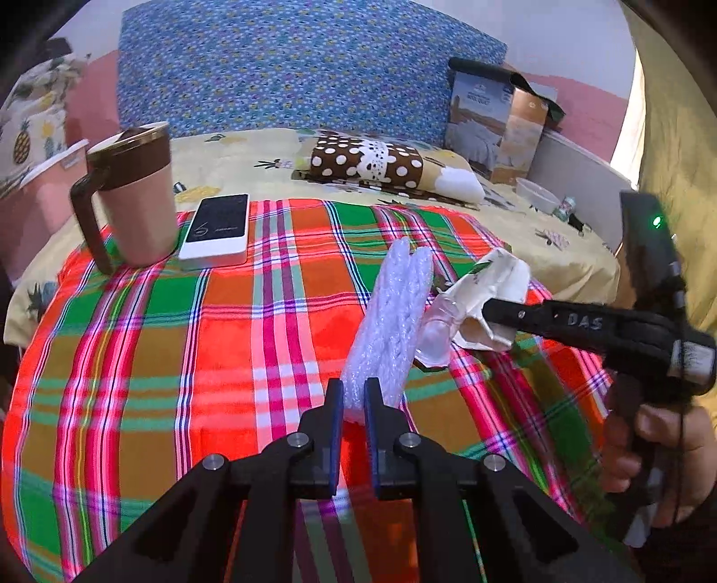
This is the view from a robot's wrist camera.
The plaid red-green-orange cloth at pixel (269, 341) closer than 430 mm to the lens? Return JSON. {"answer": true}
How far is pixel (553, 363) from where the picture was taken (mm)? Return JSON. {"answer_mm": 210}
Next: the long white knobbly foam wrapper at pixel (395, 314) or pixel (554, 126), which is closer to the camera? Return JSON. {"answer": "long white knobbly foam wrapper at pixel (395, 314)"}
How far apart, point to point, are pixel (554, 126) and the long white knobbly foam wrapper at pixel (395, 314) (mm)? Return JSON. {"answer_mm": 1556}
